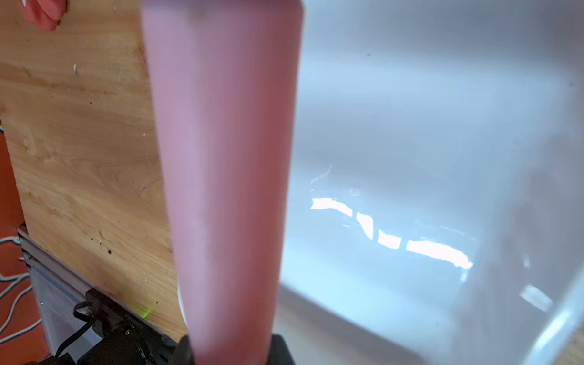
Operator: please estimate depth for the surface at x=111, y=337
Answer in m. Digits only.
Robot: 0.360
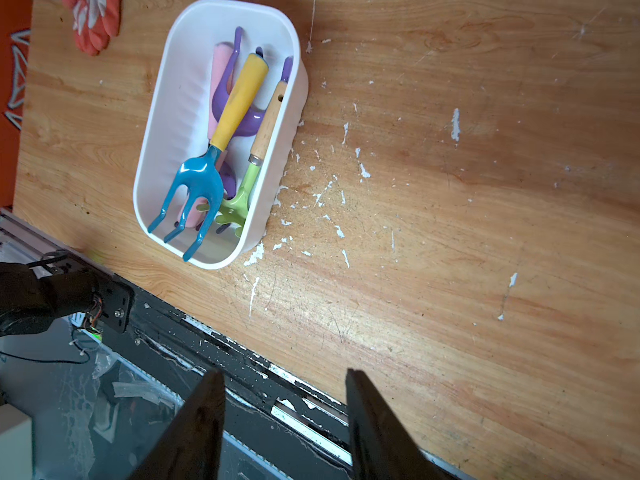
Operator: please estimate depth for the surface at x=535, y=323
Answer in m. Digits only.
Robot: 0.258
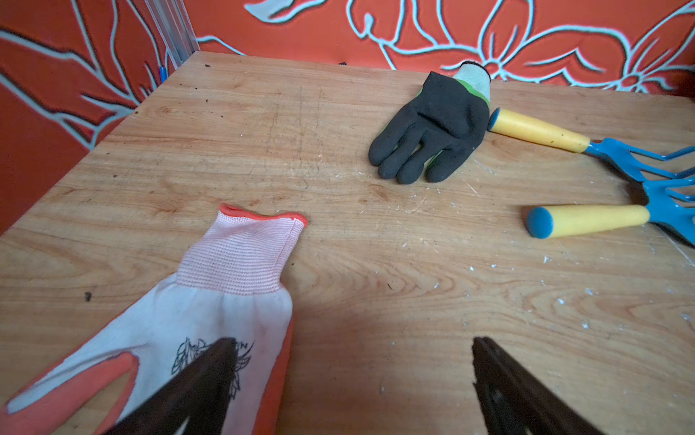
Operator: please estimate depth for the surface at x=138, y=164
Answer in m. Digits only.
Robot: 0.238
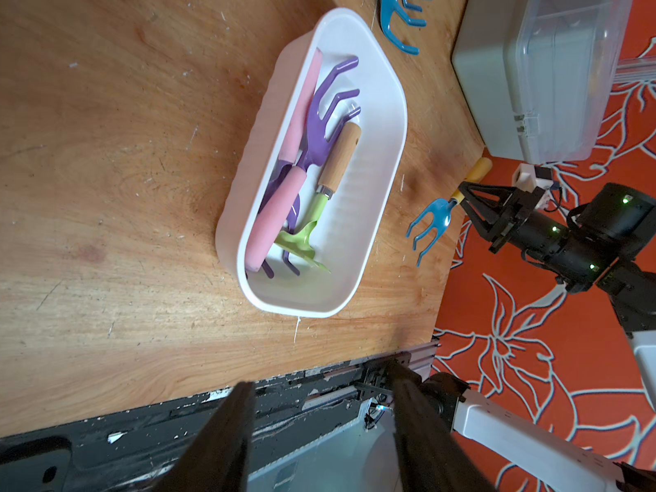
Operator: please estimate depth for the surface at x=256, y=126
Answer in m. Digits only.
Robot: 0.228
